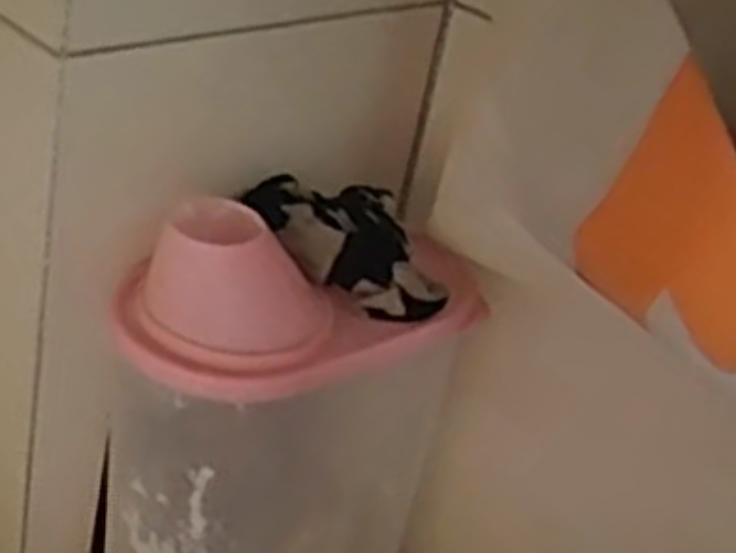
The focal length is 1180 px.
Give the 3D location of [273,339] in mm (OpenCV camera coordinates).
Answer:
(-36, 24, 450)

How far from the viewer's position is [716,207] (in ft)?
1.125

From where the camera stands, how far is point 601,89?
407 mm

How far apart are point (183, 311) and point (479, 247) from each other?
0.458 ft

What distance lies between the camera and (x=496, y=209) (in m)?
0.500

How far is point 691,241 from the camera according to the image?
1.173 feet

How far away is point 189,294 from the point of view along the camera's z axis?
1.446ft

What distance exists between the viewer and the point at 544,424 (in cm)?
59.1

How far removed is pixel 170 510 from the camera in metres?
0.474

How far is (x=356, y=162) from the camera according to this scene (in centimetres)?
60.4

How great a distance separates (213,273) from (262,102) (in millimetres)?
171

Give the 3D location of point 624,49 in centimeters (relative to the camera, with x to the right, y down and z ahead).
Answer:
(8.1, -7.4, 39.3)

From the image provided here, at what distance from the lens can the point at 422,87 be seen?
1.911 feet

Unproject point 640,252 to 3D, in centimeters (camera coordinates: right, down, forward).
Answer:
(8.2, -0.8, 38.4)

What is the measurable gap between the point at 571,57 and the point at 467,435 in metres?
0.248
